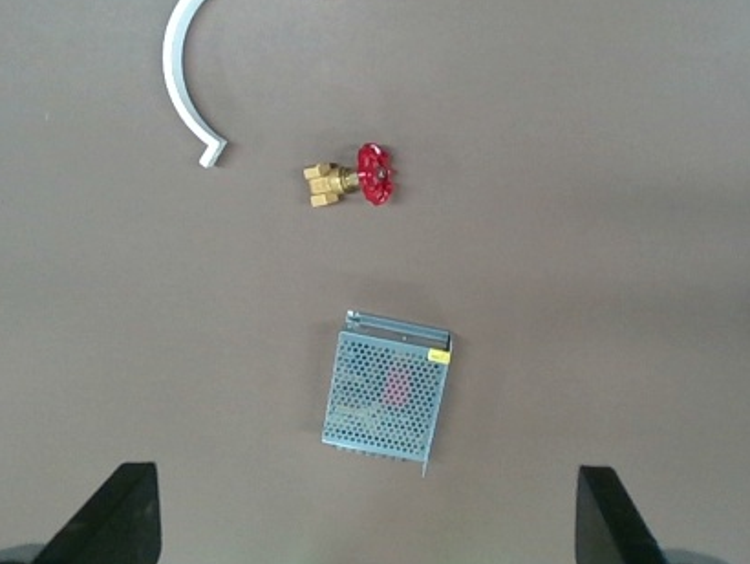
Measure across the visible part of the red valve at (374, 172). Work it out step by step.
Physical size ≈ 5.0 cm
Endpoints: (372, 143), (377, 203)
Apparent size = √((377 − 372)² + (203 − 143)²) = 60 px
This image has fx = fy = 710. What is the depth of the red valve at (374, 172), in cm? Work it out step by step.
Depth = focal length × physical size / apparent size = 710 × 5.0 / 60 = 59.2 cm
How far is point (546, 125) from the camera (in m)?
0.608
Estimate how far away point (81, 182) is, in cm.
64.3
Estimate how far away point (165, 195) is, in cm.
64.1
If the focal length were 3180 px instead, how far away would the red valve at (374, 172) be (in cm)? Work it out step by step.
Depth = focal length × physical size / apparent size = 3180 × 5.0 / 60 = 265.0 cm
